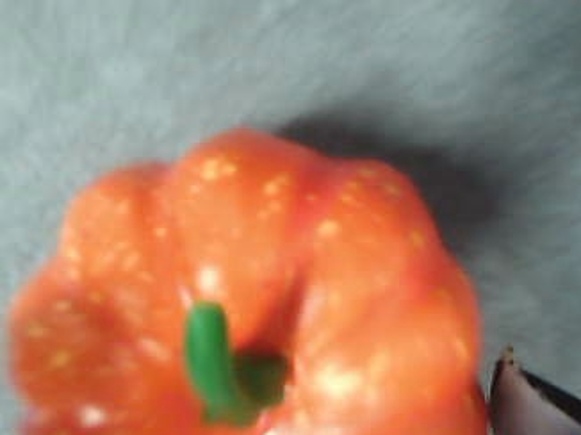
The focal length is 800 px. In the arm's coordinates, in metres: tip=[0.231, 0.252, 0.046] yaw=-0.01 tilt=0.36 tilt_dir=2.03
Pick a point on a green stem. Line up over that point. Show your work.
Green stem: at (221, 366)
Going straight down, the gripper lands at: (212, 380)
Offset right in the image ≈ 0.005 m
Offset up in the image ≈ 0.008 m
Image right, in the arm's axes = (cos(yaw), sin(yaw)) = (cos(-0.01), sin(-0.01)) = (1.000, -0.010)
Image up, in the arm's axes = (-sin(yaw), cos(yaw)) = (0.010, 1.000)
Move = offset right * image right + offset up * image up = 0.005 * (1.000, -0.010) + 0.008 * (0.010, 1.000) = (0.005, 0.008) m
New position = tip + move = (0.231, 0.252) + (0.005, 0.008) = (0.236, 0.260) m
Distance to move = sqrt(0.005^2 + 0.008^2) = 0.009 m
Already lined up (within 0.02 m)? 0.009 < 0.02, so yes
